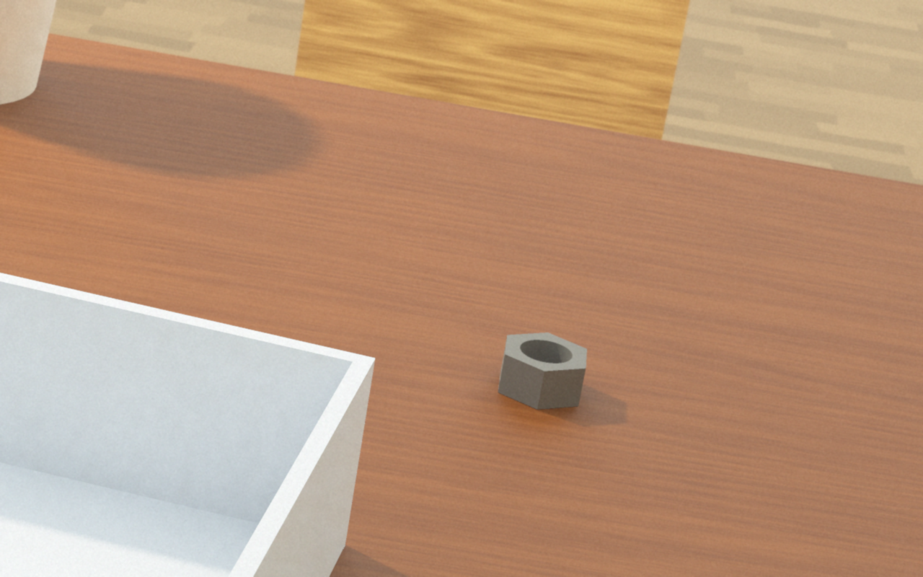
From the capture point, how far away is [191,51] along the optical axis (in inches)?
136.96

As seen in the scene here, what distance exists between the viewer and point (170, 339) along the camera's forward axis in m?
0.673

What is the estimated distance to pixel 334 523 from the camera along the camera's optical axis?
663 millimetres

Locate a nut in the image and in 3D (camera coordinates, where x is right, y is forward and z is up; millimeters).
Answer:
[542,371], at (25, 783, -26)

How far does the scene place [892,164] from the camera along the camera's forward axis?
351.1cm

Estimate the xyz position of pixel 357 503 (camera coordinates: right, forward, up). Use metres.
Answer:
(-0.029, 0.714, -0.060)

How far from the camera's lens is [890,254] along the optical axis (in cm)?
96.1

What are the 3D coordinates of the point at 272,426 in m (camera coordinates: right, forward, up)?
(-0.050, 0.677, -0.037)

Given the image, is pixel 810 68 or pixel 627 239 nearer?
pixel 627 239

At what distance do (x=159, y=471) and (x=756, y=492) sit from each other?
7.30 inches

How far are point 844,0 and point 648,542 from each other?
11.878 feet

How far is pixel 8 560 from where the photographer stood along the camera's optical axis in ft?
2.133

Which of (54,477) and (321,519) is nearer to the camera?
(321,519)

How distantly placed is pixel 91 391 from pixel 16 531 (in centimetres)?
4.4

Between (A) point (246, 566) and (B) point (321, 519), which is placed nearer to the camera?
(A) point (246, 566)

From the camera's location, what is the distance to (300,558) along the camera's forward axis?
618 millimetres

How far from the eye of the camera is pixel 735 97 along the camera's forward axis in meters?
3.677

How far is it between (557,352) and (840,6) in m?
3.495
